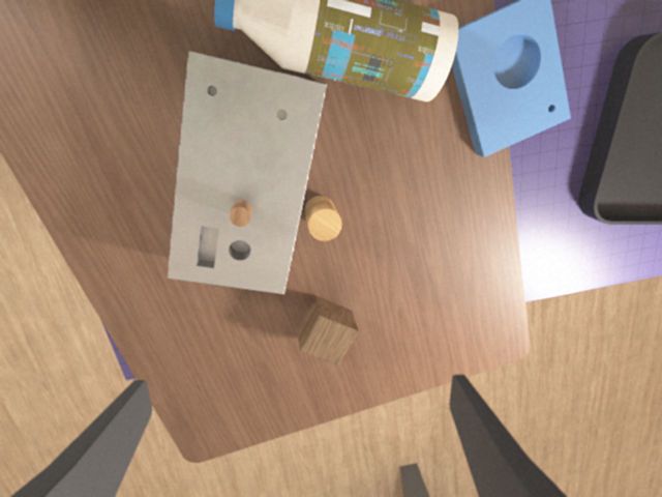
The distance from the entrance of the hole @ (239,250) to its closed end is 2.0cm.
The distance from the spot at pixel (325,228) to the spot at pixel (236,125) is 11.2cm.
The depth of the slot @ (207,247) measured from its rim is 1.5cm.
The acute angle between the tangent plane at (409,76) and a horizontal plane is 36°.
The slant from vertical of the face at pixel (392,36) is 85°.
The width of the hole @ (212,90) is 0.8cm.
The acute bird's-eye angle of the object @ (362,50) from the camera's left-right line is 12°.
